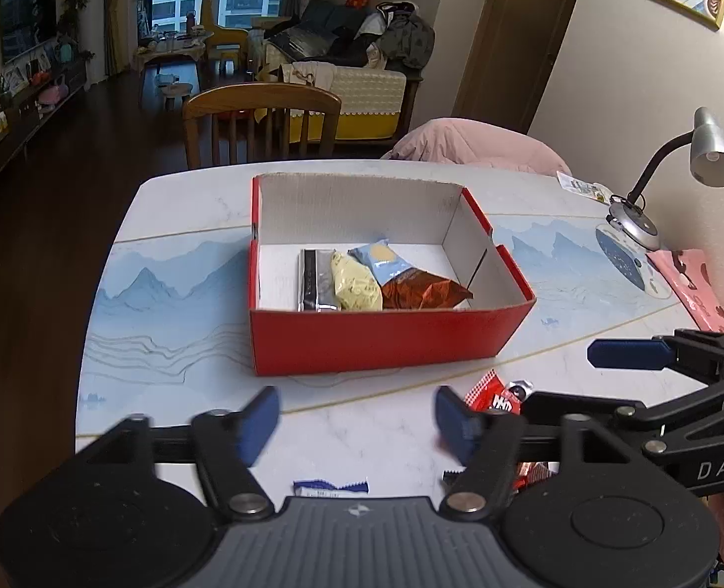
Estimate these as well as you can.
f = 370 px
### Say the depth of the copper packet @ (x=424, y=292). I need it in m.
0.394 meters

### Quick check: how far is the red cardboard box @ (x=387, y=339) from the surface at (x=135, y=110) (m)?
3.292 meters

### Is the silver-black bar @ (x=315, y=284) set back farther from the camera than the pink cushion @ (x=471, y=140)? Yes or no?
no

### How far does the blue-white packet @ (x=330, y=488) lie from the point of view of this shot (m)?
0.294 meters

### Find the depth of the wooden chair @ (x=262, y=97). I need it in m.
0.901 meters

